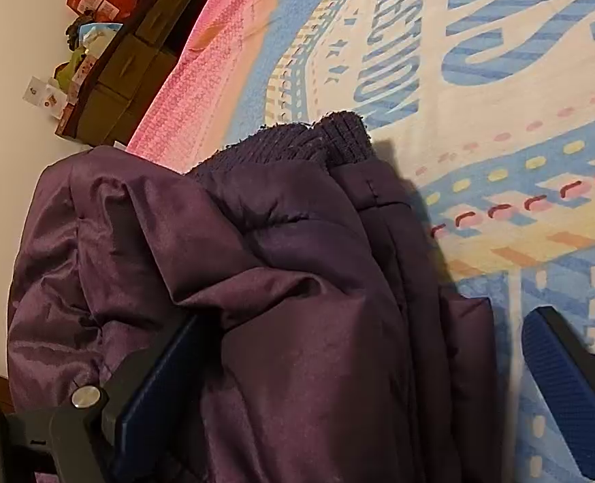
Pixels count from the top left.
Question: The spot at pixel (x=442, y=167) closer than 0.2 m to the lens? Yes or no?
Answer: Yes

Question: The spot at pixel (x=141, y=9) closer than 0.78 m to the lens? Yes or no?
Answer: No

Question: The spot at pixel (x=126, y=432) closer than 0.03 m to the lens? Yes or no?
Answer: No

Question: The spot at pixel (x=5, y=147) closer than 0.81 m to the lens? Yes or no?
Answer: No

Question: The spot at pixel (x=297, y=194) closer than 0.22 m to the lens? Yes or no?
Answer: Yes

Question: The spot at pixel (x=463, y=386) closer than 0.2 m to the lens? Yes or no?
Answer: Yes

